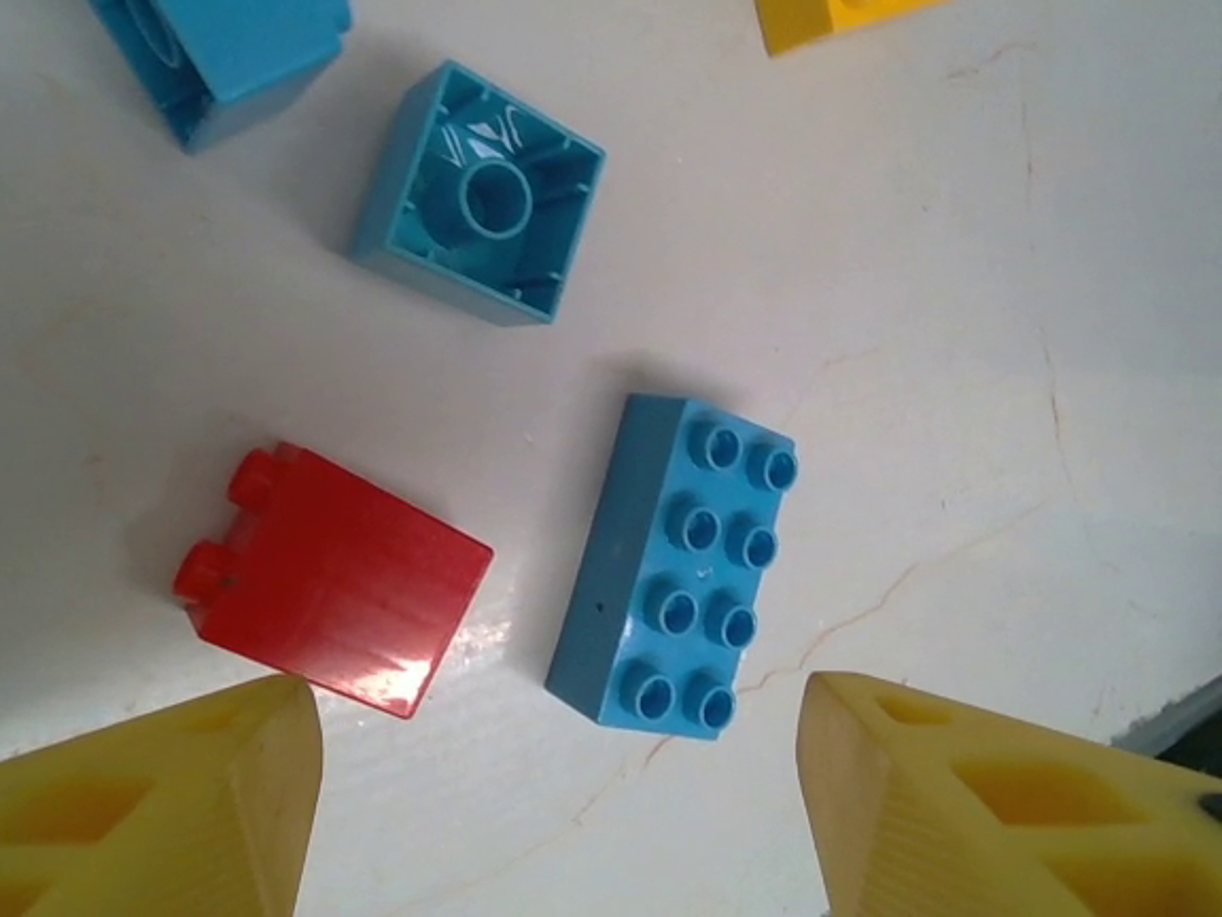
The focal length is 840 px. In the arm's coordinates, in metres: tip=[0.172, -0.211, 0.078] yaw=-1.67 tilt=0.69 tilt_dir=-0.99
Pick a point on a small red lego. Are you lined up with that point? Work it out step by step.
Small red lego: pixel (338, 578)
Spot straight below the gripper: (395, 616)
Offset right in the picture ≈ -0.010 m
Offset up in the picture ≈ 0.007 m
Picture right, in the arm's axes = (cos(yaw), sin(yaw)) = (cos(-1.67), sin(-1.67)) = (-0.099, -0.995)
Picture up, in the arm's axes = (-sin(yaw), cos(yaw)) = (0.995, -0.099)
Move = offset right × picture right + offset up × picture up = -0.010 × (-0.099, -0.995) + 0.007 × (0.995, -0.099) = (0.008, 0.009) m
New position = tip + move = (0.172, -0.211) + (0.008, 0.009) = (0.180, -0.202) m
Distance to move = √(0.008² + 0.009²) = 0.012 m
Lined up (within 0.02 m)? 0.012 < 0.02, so yes
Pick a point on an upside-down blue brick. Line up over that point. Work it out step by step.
Upside-down blue brick: pixel (478, 198)
Spot straight below the gripper: (395, 616)
Offset right in the picture ≈ 0.016 m
Offset up in the picture ≈ 0.068 m
Picture right, in the arm's axes = (cos(yaw), sin(yaw)) = (cos(-1.67), sin(-1.67)) = (-0.099, -0.995)
Picture up, in the arm's axes = (-sin(yaw), cos(yaw)) = (0.995, -0.099)
Move = offset right × picture right + offset up × picture up = 0.016 × (-0.099, -0.995) + 0.068 × (0.995, -0.099) = (0.066, -0.023) m
New position = tip + move = (0.172, -0.211) + (0.066, -0.023) = (0.238, -0.234) m
Distance to move = √(0.066² + (-0.023)²) = 0.070 m
Already lined up (within 0.02 m)? 0.070 ≥ 0.02, so no
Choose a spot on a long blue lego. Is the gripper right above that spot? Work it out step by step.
Long blue lego: pixel (677, 563)
Spot straight below the gripper: (395, 616)
Offset right in the picture ≈ 0.055 m
Offset up in the picture ≈ 0.001 m
Picture right, in the arm's axes = (cos(yaw), sin(yaw)) = (cos(-1.67), sin(-1.67)) = (-0.099, -0.995)
Picture up, in the arm's axes = (-sin(yaw), cos(yaw)) = (0.995, -0.099)
Move = offset right × picture right + offset up × picture up = 0.055 × (-0.099, -0.995) + 0.001 × (0.995, -0.099) = (-0.004, -0.055) m
New position = tip + move = (0.172, -0.211) + (-0.004, -0.055) = (0.168, -0.266) m
Distance to move = √((-0.004)² + (-0.055)²) = 0.055 m
Lined up (within 0.02 m)? 0.055 ≥ 0.02, so no
